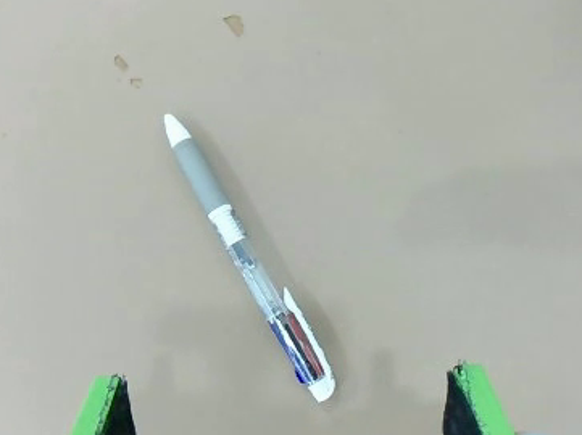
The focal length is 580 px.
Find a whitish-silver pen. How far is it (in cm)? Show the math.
Location: (245, 268)
Endpoints: (171, 115), (328, 396)
Apparent size = √((328 − 171)² + (396 − 115)²) = 322 px
Actual size ≈ 13.8 cm
Depth = focal length × actual size ÷ apparent size = 580 × 13.8 ÷ 322 = 24.9 cm
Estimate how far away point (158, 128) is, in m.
0.261
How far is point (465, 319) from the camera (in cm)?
23.3
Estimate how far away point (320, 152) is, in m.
0.250
